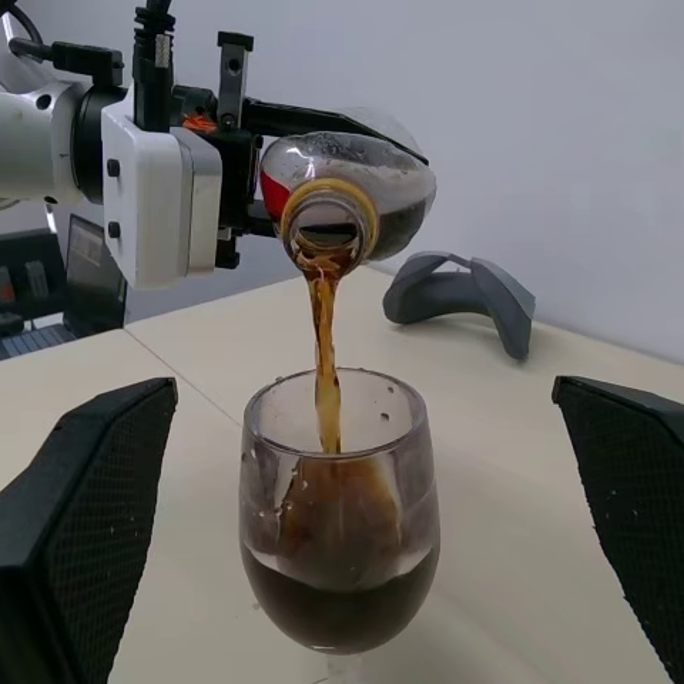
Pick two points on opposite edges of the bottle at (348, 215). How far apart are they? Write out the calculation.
True size ≈ 4.4 cm
Edges: (348, 134), (348, 271)
Apparent size = 271 - 134 = 137 px
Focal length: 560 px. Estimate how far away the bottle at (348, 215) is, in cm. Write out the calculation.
Distance = focal length × true size / apparent size = 560 × 4.4 / 137 = 18.0 cm
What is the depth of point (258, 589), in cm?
21.1
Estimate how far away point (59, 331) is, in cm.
91.6
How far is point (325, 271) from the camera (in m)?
0.172
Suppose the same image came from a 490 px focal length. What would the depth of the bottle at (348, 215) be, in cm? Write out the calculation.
Distance = focal length × true size / apparent size = 490 × 4.4 / 137 = 15.7 cm
